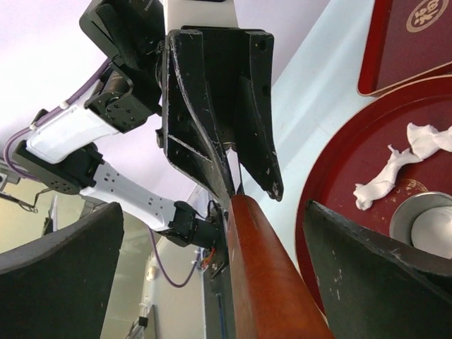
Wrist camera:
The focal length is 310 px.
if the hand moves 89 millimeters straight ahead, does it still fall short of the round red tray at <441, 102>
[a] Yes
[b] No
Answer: a
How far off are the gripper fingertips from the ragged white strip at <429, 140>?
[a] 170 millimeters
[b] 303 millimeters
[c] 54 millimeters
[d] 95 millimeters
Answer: b
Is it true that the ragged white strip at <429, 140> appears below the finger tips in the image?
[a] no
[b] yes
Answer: a
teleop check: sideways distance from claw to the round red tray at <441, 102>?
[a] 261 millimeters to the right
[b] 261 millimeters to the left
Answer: a
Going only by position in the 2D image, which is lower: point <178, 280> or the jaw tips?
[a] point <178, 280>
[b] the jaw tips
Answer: a
